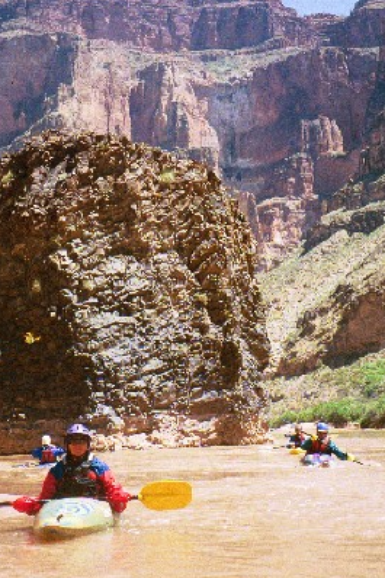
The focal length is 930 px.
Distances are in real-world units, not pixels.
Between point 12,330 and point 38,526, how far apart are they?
12.3 metres

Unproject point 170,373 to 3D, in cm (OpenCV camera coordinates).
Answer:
(-47, 181, 1995)

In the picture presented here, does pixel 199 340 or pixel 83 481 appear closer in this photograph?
pixel 83 481

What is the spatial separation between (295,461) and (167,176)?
7.86 metres

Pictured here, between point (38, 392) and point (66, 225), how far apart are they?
11.7 feet

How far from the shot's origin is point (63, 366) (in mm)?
18928

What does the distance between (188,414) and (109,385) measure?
222 centimetres

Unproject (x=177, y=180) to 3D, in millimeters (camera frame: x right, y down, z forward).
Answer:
(-343, -2561, 21880)

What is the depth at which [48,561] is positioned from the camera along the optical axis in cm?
617

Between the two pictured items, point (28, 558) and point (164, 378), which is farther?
point (164, 378)

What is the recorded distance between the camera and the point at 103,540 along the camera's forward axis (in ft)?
23.6

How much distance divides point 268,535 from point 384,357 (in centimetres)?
5422

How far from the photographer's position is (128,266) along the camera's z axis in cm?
2010

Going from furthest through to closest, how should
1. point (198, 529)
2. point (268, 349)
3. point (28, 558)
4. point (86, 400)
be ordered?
point (268, 349) → point (86, 400) → point (198, 529) → point (28, 558)

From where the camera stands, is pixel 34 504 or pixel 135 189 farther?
pixel 135 189

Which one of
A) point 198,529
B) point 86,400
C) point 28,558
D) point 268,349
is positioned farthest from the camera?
point 268,349

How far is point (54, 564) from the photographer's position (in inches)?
238

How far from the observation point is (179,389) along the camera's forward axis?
20.1m

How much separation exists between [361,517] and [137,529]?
6.20 ft

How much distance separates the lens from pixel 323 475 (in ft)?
44.0

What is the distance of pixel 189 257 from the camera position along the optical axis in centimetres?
2167

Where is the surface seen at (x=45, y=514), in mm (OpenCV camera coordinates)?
(-1173, 1801, 7481)

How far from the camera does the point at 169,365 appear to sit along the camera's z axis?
20.0 meters
